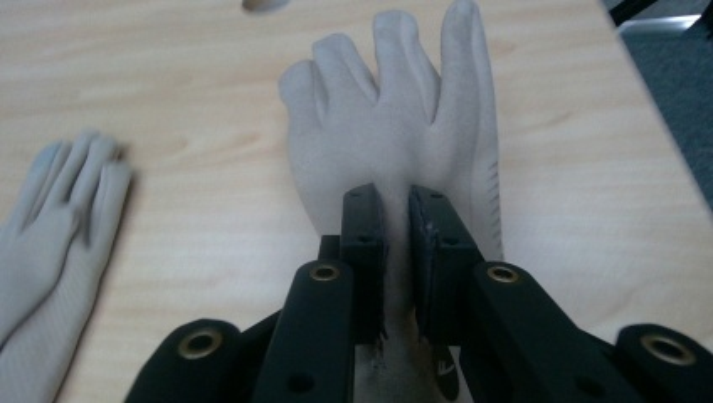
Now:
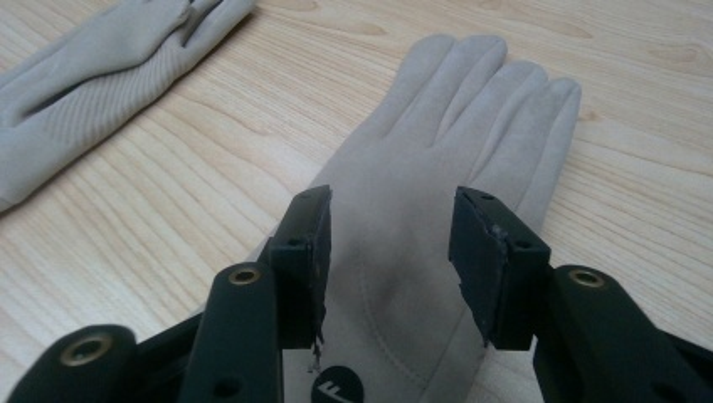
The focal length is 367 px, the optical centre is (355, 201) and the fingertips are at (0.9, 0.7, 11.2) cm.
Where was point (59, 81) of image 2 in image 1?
out of view
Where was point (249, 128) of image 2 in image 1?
[199, 283]
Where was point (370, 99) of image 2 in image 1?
[285, 200]
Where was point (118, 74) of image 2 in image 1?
[40, 309]
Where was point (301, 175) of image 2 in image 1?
[271, 296]
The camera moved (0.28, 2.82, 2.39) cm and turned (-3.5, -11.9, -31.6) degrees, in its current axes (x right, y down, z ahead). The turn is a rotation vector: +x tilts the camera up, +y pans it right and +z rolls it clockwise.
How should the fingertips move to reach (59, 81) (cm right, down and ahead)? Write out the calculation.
Same point in image 1: out of view, so can't triangulate
Estimated depth ≈ 19.0 cm
Right of the camera ≈ -15.5 cm
Down from the camera ≈ -6.3 cm
From the fingertips = (right, down, depth) − fingertips = (-15.5, -6.3, 19.0) − (0.9, 0.7, 11.2) = (-16.4, -7.0, 7.8) cm
Between the fingers? no
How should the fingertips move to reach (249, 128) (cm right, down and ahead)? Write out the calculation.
Same point in image 1: (199, 283)
Lens distortion: small
Without the rotation = (199, 283) rotated by (3.5, 11.9, 31.6) degrees = (268, 189)
Shift in y = 189 − 128 = 61 px
Pixels from centre = 189 − 201 = -12 px
Depth = (focal length × move down − pixels from centre × move ahead) / shift = (367 × 2.82 − (-12) × 2.39) / 61 = (1034.94 − (-28.68)) / 61 = 1063.62 / 61 = 17.4 cm
Right of the camera = (x − centre x) × depth / focal length = (249 − 355) × 17.4 / 367 = -5.0 cm
Down from the camera = (y − centre y) × depth / focal length = (128 − 201) × 17.4 / 367 = -3.5 cm
From the fingertips = (right, down, depth) − fingertips = (-5.0, -3.5, 17.4) − (0.9, 0.7, 11.2) = (-5.9, -4.2, 6.2) cm
Between the fingers? no
